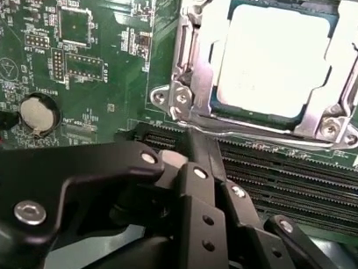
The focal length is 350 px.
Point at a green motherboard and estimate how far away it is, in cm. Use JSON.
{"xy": [93, 17], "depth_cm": 16.1}
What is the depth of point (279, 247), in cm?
9.6
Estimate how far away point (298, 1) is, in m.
0.134
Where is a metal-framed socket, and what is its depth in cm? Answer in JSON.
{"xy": [189, 96], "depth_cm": 16.3}
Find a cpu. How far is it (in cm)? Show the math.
Position in the image: (273, 53)
Opposite edges: (262, 114), (286, 10)
Span in the image = √((286 − 262)² + (114 − 10)²) = 107 px
Real span ≈ 4.3 cm
Depth = focal length × real span / span in the image = 350 × 4.3 / 107 = 14.1 cm
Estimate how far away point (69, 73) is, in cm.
17.9
